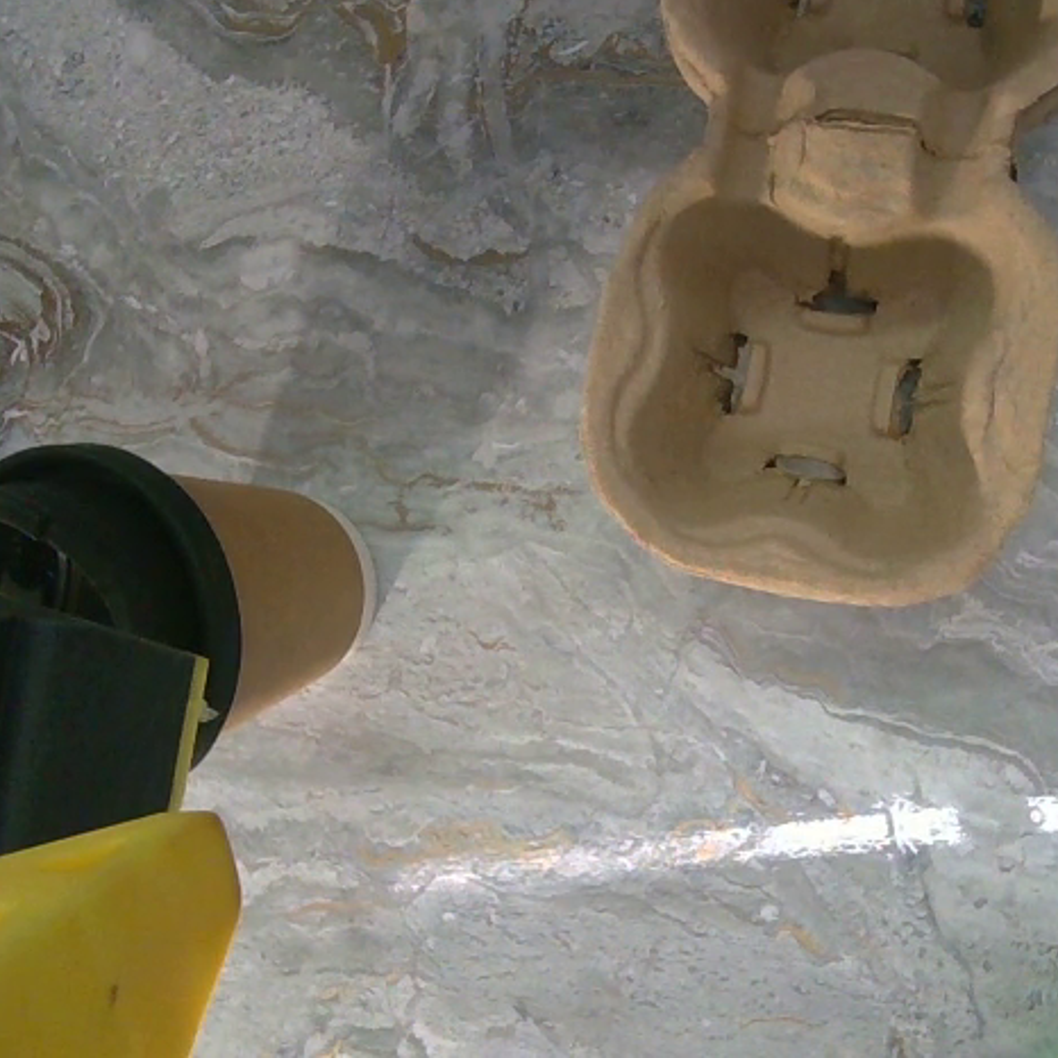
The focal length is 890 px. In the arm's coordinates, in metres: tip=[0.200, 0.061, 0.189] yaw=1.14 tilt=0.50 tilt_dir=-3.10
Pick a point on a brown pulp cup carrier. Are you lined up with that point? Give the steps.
Brown pulp cup carrier: pixel (832, 378)
Where the gripper would land: (812, 627)
Offset right in the picture ≈ 0.008 m
Offset up in the picture ≈ 0.071 m
Picture right, in the arm's axes = (cos(yaw), sin(yaw)) = (cos(1.14), sin(1.14)) = (0.418, 0.909)
Picture up, in the arm's axes = (-sin(yaw), cos(yaw)) = (-0.909, 0.418)
Move = offset right * picture right + offset up * picture up = 0.008 * (0.418, 0.909) + 0.071 * (-0.909, 0.418) = (-0.061, 0.037) m
Goal = tip + move = (0.200, 0.061) + (-0.061, 0.037) = (0.139, 0.098) m
Length of the move = sqrt((-0.061)^2 + 0.037^2) = 0.071 m
Lined up (within 0.02 m)? 0.071 >= 0.02, so no
